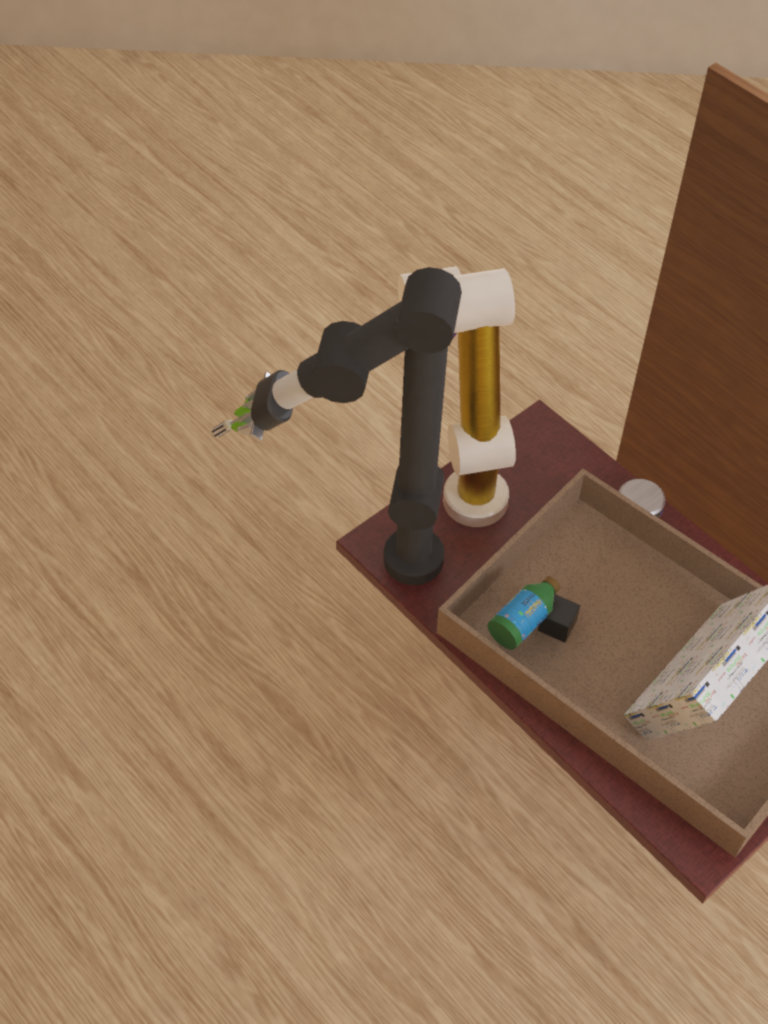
Along the camera's viewing axis, the block at pixel x=560, y=619 is 2.2 m out.
Along the camera's viewing axis, the box at pixel x=707, y=669 is 2.0 m out.
Along the camera's viewing axis, pixel x=517, y=690 is 2.2 m out.
Along the camera's viewing axis, the bottle at pixel x=523, y=613 is 2.2 m out.
Along the camera's viewing axis, pixel x=578, y=532 is 2.4 m out.
